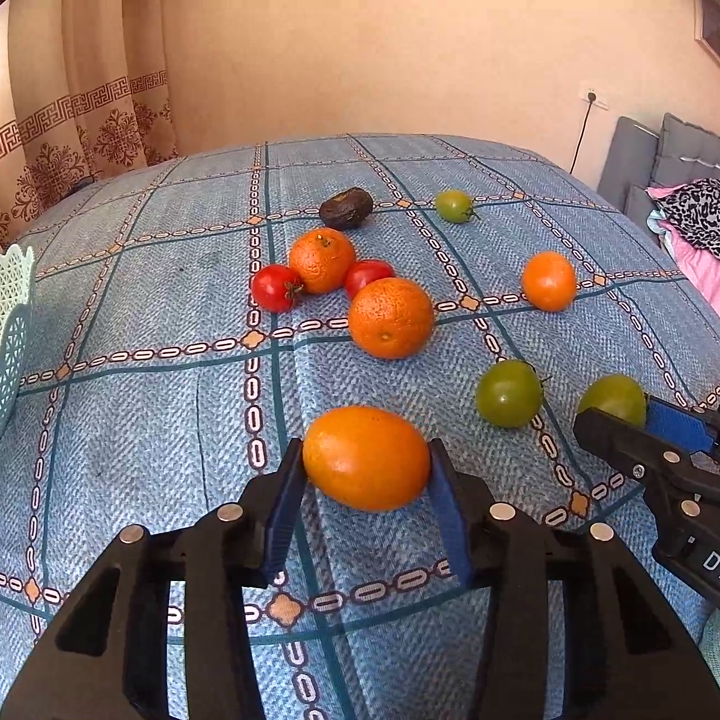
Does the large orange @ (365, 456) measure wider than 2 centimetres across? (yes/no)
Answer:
yes
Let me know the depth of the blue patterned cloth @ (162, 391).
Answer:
14.6 centimetres
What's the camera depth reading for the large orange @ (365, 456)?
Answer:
9.9 centimetres
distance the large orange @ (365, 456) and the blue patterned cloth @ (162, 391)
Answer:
11.0 centimetres
